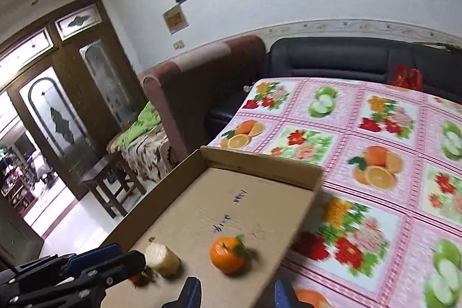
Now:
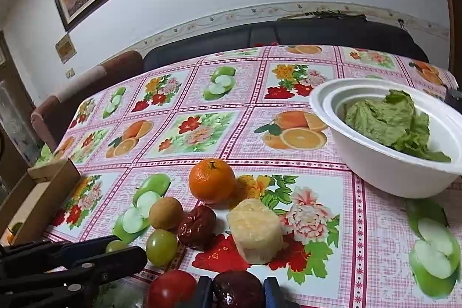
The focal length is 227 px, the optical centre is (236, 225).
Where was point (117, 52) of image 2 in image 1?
[238, 34]
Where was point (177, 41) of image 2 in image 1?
[308, 37]
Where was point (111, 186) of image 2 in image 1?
[396, 232]
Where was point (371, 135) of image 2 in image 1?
out of view
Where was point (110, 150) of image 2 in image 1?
[357, 172]
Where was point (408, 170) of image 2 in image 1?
out of view
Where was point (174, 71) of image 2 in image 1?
[399, 99]
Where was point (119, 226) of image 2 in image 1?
[430, 290]
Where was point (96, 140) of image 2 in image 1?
[317, 144]
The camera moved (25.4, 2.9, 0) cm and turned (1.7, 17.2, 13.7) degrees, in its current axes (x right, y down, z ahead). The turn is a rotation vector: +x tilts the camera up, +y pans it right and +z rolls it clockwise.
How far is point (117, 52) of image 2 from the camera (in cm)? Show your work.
In image 1: (238, 34)
Lens distortion: too large to triangulate
Depth ≈ 134.9 cm
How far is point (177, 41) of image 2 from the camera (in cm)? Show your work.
In image 1: (308, 37)
Lens distortion: too large to triangulate
Depth ≈ 120.2 cm
